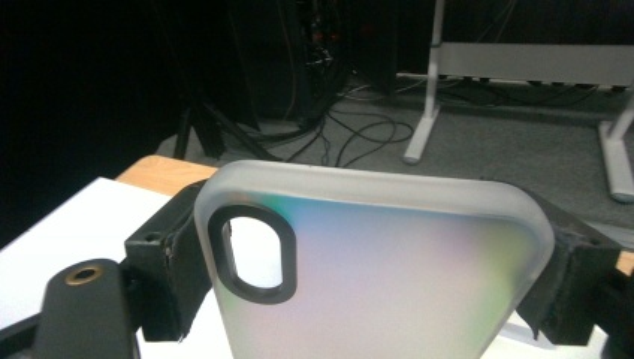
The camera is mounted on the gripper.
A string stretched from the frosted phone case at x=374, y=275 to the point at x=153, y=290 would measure 4.8 centimetres.
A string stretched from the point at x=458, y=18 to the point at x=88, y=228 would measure 161.1 centimetres.
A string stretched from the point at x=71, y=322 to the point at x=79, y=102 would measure 133.7 centimetres.
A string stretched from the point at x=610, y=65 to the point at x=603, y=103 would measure 48.6 centimetres.
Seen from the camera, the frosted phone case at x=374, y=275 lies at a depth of 7.1 centimetres.
